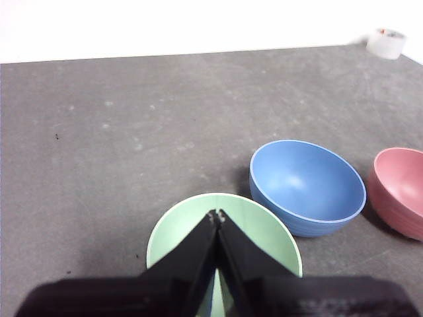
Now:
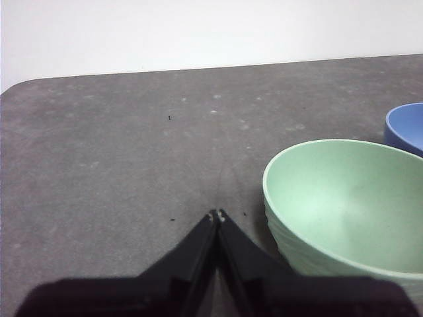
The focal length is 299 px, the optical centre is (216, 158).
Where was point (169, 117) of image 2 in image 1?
[56, 136]
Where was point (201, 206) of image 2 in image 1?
[96, 252]
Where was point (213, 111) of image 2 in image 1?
[105, 125]
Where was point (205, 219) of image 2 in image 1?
on the gripper
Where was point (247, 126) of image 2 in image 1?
[141, 146]
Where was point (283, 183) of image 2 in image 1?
[167, 239]
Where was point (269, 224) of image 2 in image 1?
hidden
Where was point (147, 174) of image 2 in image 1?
[37, 218]
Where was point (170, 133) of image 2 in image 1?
[60, 159]
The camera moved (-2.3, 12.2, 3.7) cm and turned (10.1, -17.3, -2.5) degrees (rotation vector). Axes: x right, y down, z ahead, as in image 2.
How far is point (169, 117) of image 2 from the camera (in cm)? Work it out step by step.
Match in image 1: (56, 136)
Lens distortion: small
Without the rotation = (56, 136) rotated by (-10.1, 17.3, 2.5) degrees = (159, 184)
Disparity in y = 184 - 117 = 67 px
Pixels from centre = 184 - 158 = 26 px
Depth = (focal length * move down - pixels from centre * move ahead) / disparity = (299 * 12.2 - 26 * 3.7) / 67 = (3647.8 - 96.2) / 67 = 3551.6 / 67 = 53.0 cm
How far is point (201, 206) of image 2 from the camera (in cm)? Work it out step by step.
Match in image 1: (96, 252)
Lens distortion: small
Without the rotation = (96, 252) rotated by (-10.1, 17.3, 2.5) degrees = (183, 301)
Disparity in y = 301 - 206 = 95 px
Pixels from centre = 301 - 158 = 143 px
Depth = (focal length * move down - pixels from centre * move ahead) / disparity = (299 * 12.2 - 143 * 3.7) / 95 = (3647.8 - 529.1) / 95 = 3118.7 / 95 = 32.8 cm
